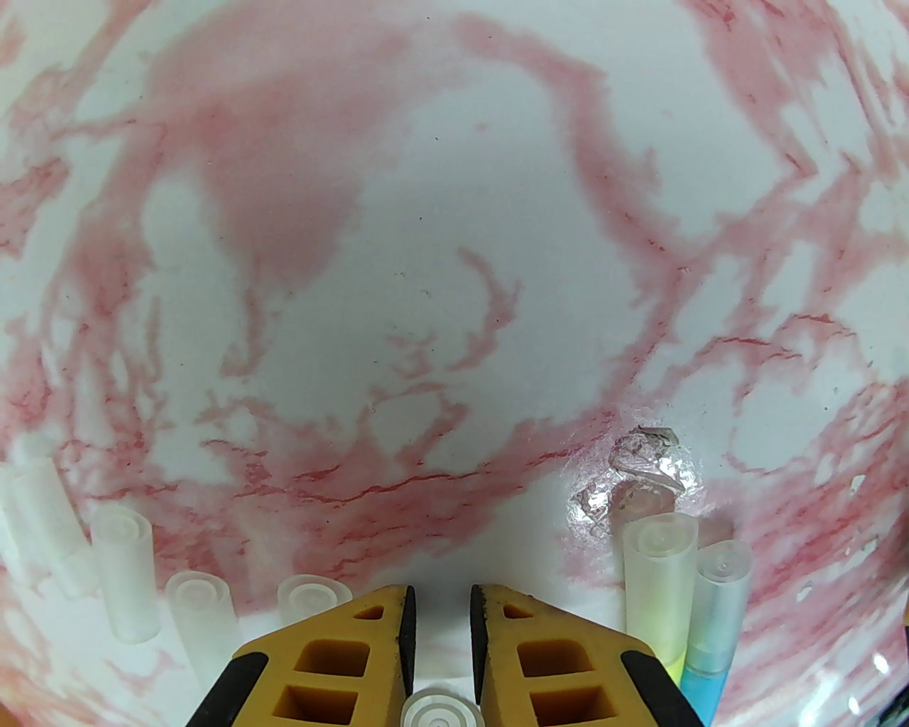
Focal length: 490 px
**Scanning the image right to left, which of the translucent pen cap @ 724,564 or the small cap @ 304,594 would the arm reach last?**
the small cap

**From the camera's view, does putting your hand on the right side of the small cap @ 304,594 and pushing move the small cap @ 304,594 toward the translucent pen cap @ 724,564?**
no

